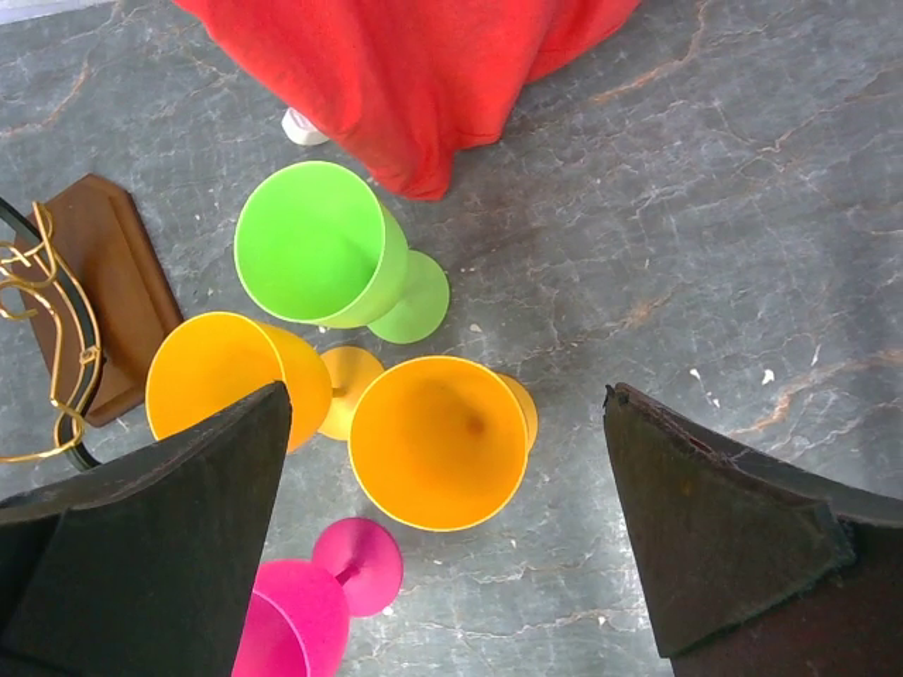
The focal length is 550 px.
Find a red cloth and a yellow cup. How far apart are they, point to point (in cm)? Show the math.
Red cloth: pixel (409, 83), depth ~ 32.7 cm
Yellow cup: pixel (443, 429), depth ~ 34.0 cm
Gap in the image plane ~ 20.9 cm
Depth gap = 34.0 - 32.7 = 1.3 cm
Distance = sqrt(gap in the image plane**2 + depth gap**2) = sqrt(20.9**2 + 1.3**2) = 20.9 cm
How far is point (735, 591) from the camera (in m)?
0.083
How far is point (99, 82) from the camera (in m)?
0.522
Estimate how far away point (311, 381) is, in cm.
30.2
